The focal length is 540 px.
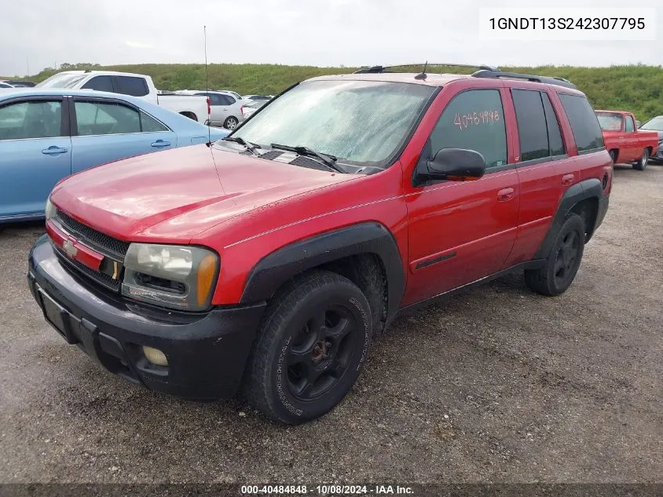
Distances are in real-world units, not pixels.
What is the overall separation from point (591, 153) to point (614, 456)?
9.03 ft

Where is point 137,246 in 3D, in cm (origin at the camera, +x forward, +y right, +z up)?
(219, -79, 1)

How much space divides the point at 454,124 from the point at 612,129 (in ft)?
38.8

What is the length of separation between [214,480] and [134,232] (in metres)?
1.09

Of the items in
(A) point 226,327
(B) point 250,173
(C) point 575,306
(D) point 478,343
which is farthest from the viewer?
(C) point 575,306

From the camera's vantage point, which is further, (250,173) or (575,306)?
(575,306)

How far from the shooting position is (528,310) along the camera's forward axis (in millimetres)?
4267

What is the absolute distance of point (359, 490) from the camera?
7.41 feet

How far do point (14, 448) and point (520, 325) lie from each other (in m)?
3.24

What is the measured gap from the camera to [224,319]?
2.17 meters

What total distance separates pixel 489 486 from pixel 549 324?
2.00 meters

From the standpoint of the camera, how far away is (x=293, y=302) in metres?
2.38

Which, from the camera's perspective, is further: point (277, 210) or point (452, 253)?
point (452, 253)

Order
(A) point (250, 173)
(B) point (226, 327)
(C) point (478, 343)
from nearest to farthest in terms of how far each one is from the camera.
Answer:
(B) point (226, 327) → (A) point (250, 173) → (C) point (478, 343)

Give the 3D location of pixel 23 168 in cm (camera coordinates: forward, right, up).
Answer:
(510, -292, 76)

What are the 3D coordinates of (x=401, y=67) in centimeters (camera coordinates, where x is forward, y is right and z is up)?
(438, 57, 148)

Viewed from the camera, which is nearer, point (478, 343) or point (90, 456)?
point (90, 456)

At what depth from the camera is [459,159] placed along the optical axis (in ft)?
9.18

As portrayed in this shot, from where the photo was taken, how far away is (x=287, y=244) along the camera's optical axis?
91.0 inches

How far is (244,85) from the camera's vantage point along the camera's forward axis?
54899 millimetres

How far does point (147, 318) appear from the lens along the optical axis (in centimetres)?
218

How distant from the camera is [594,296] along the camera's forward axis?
469 cm

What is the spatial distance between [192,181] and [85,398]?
124 centimetres
